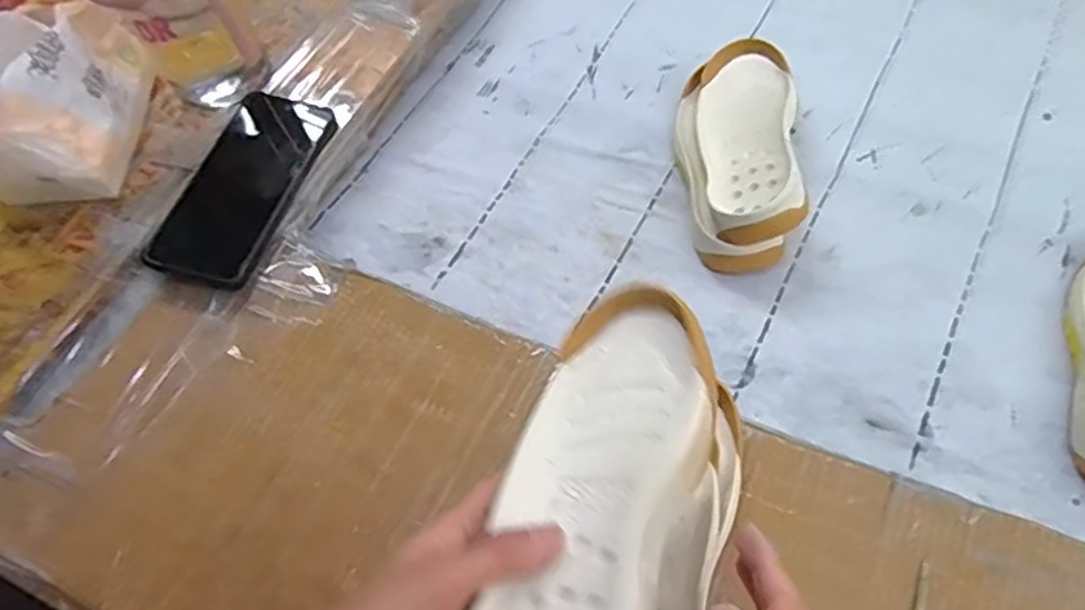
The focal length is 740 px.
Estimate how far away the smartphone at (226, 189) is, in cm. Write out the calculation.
Edges: (303, 102), (185, 281)
Real span across the line of sight ~ 16.4 cm
Span in pixels = sqrt((303 - 185)**2 + (281 - 102)**2) = 214 px
Distance = focal length * real span / span in pixels = 740 * 16.4 / 214 = 56.7 cm
